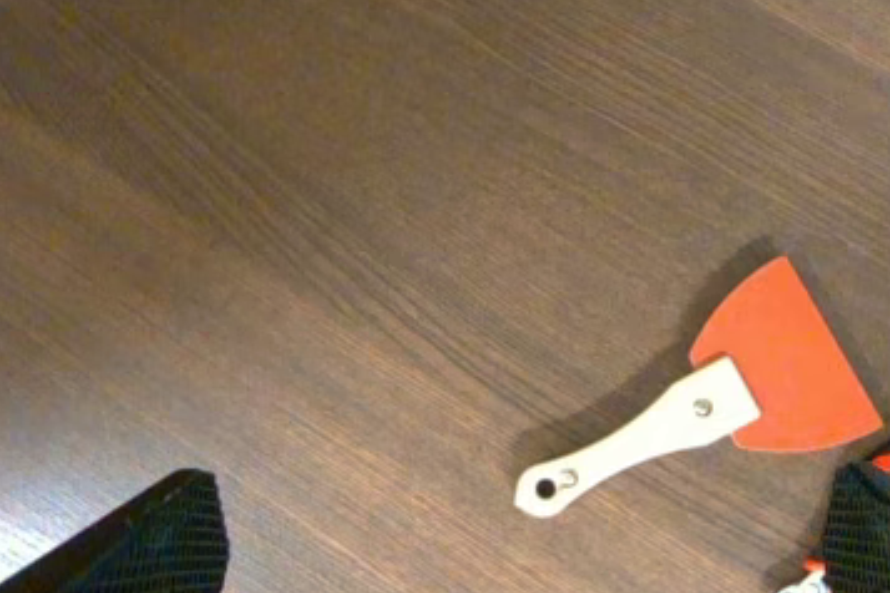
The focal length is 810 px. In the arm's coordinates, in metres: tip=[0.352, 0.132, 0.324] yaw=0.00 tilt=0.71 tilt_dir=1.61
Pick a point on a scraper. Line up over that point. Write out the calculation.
Scraper: at (774, 392)
Spot straight below the gripper: (549, 449)
Gap right in the picture: about 0.114 m
Gap up in the picture: about 0.030 m
Picture right, in the arm's axes = (cos(yaw), sin(yaw)) = (cos(0.00), sin(0.00)) = (1.000, 0.000)
Picture up, in the arm's axes = (-sin(yaw), cos(yaw)) = (0.000, 1.000)
Move = gap right * picture right + gap up * picture up = 0.114 * (1.000, 0.000) + 0.030 * (0.000, 1.000) = (0.114, 0.030) m
New position = tip + move = (0.352, 0.132) + (0.114, 0.030) = (0.466, 0.162) m
Distance to move = sqrt(0.114^2 + 0.030^2) = 0.118 m
Lined up before moving (within 0.02 m)? 0.118 >= 0.02, so no
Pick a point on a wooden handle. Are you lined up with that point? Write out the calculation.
Wooden handle: at (704, 409)
Spot straight below the gripper: (549, 449)
Gap right in the picture: about 0.079 m
Gap up in the picture: about 0.021 m
Picture right, in the arm's axes = (cos(yaw), sin(yaw)) = (cos(0.00), sin(0.00)) = (1.000, 0.000)
Picture up, in the arm's axes = (-sin(yaw), cos(yaw)) = (0.000, 1.000)
Move = gap right * picture right + gap up * picture up = 0.079 * (1.000, 0.000) + 0.021 * (0.000, 1.000) = (0.079, 0.021) m
New position = tip + move = (0.352, 0.132) + (0.079, 0.021) = (0.431, 0.153) m
Distance to move = sqrt(0.079^2 + 0.021^2) = 0.082 m
Lined up (within 0.02 m)? 0.082 >= 0.02, so no
